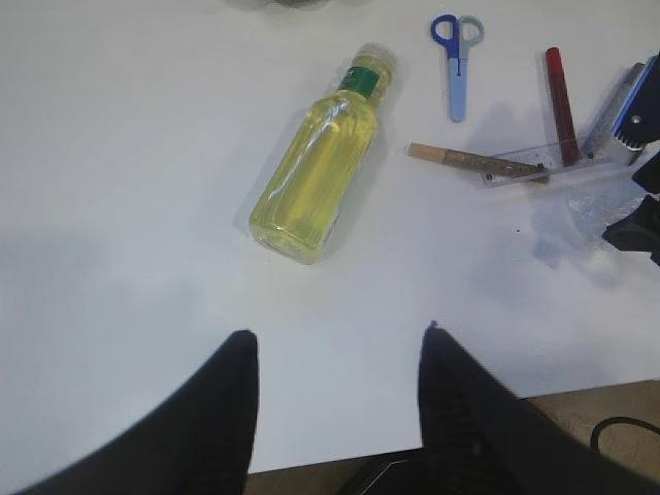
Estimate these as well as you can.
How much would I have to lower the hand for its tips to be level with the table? The drop is 295 millimeters.
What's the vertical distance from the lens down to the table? It's 419 millimeters up.
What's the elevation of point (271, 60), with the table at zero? Its height is 0 millimeters.
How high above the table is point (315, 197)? Its height is 56 millimeters.
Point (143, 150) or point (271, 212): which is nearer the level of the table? It's point (143, 150).
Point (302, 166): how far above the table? It's 57 millimeters up.
